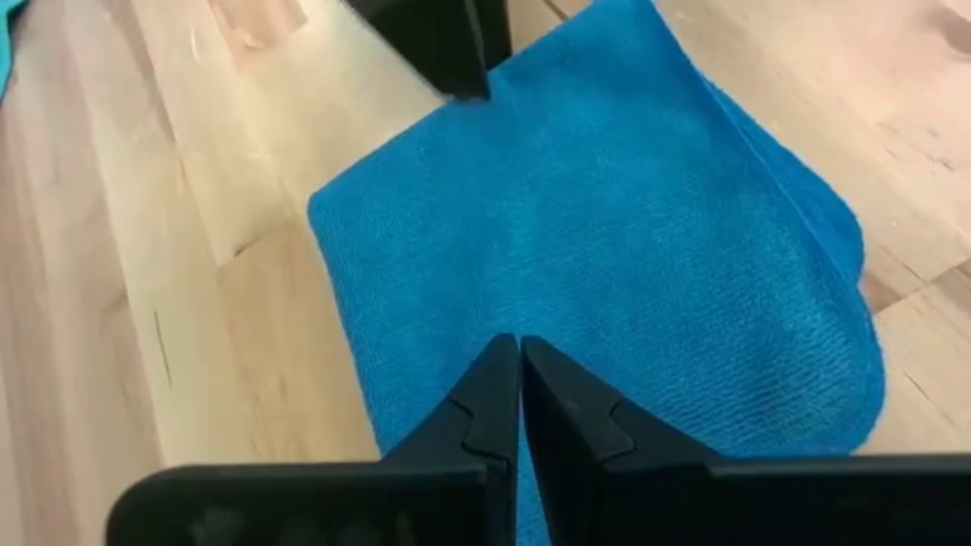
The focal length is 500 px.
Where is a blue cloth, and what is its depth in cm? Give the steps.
Pixel: (584, 213)
Opposite edges: (313, 228), (857, 228)
Size in pixels = 857 − 313 = 544 px
True size ≈ 18.3 cm
Distance = focal length × true size ÷ size in pixels = 500 × 18.3 ÷ 544 = 16.8 cm
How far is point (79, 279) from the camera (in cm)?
23.2
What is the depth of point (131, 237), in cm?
23.0
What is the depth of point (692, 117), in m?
0.160
